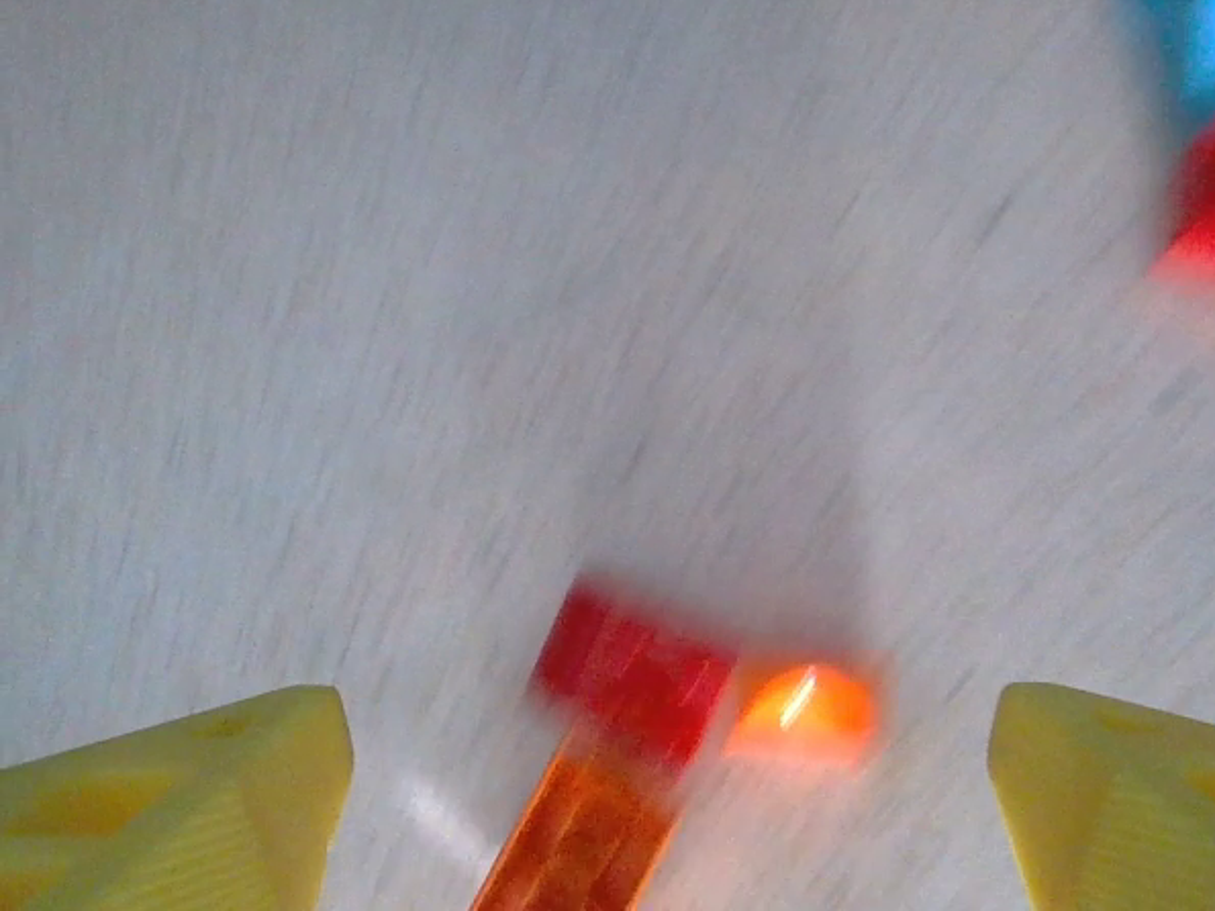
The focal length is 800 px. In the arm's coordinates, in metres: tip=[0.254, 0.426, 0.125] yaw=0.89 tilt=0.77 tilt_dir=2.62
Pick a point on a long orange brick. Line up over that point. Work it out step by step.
Long orange brick: pixel (582, 840)
Going straight down, the gripper lands at: (732, 702)
Gap right in the image ≈ -0.035 m
Gap up in the image ≈ -0.030 m
Image right, in the arm's axes = (cos(yaw), sin(yaw)) = (cos(0.89), sin(0.89)) = (0.629, 0.777)
Image up, in the arm's axes = (-sin(yaw), cos(yaw)) = (-0.777, 0.629)
Move = gap right * image right + gap up * image up = -0.035 * (0.629, 0.777) + (-0.030) * (-0.777, 0.629) = (0.001, -0.046) m
Goal = tip + move = (0.254, 0.426) + (0.001, -0.046) = (0.255, 0.380) m
Distance to move = sqrt(0.001^2 + (-0.046)^2) = 0.046 m
Lined up to begin with (within 0.02 m)? 0.046 >= 0.02, so no
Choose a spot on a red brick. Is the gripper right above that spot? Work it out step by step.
Red brick: pixel (634, 670)
Going straight down, the gripper lands at: (732, 702)
Gap right in the image ≈ -0.023 m
Gap up in the image ≈ 0.007 m
Image right, in the arm's axes = (cos(yaw), sin(yaw)) = (cos(0.89), sin(0.89)) = (0.629, 0.777)
Image up, in the arm's axes = (-sin(yaw), cos(yaw)) = (-0.777, 0.629)
Move = gap right * image right + gap up * image up = -0.023 * (0.629, 0.777) + 0.007 * (-0.777, 0.629) = (-0.020, -0.013) m
Goal = tip + move = (0.254, 0.426) + (-0.020, -0.013) = (0.234, 0.413) m
Distance to move = sqrt((-0.020)^2 + (-0.013)^2) = 0.024 m
Lined up (within 0.02 m)? 0.024 >= 0.02, so no
